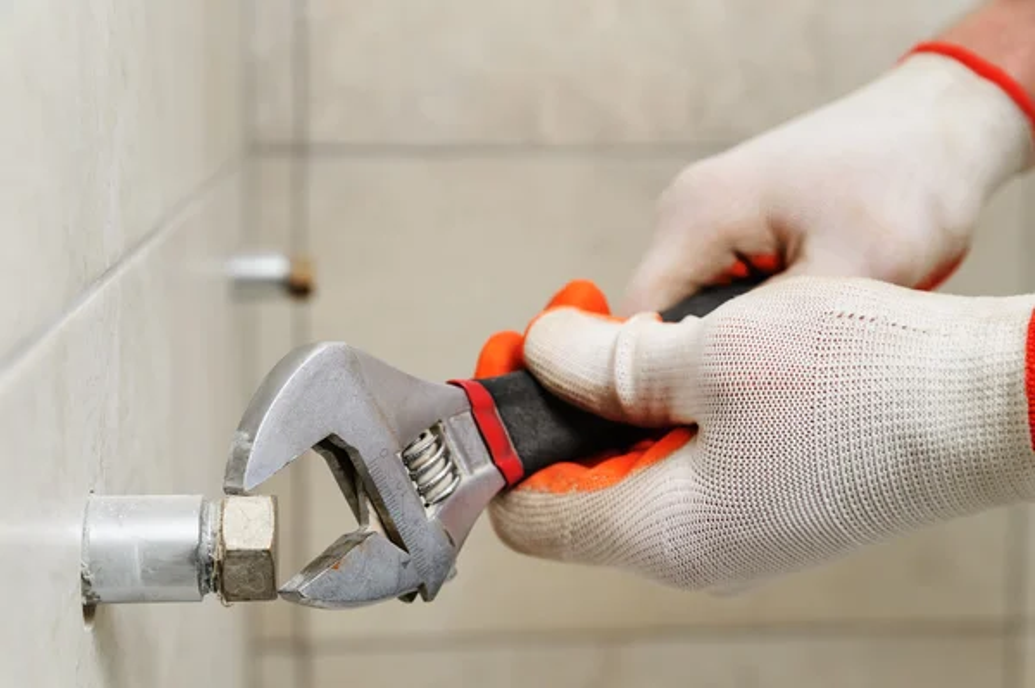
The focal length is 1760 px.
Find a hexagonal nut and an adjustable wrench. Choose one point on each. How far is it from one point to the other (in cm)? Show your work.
Hexagonal nut: at (247, 549), depth ≈ 43.0 cm
Adjustable wrench: at (411, 459), depth ≈ 49.9 cm
Gap in the image plane ≈ 4.0 cm
Depth gap = 49.9 − 43.0 = 6.9 cm
Straight-line distance = √(gap in the image plane² + depth gap²) = √(4.0² + 6.9²) = 8.0 cm
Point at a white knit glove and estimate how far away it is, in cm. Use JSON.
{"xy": [844, 188], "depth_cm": 59.3}
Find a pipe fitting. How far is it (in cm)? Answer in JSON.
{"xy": [178, 549], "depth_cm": 42.3}
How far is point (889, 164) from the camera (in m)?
0.598
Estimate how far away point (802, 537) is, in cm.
50.0
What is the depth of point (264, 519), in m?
0.430
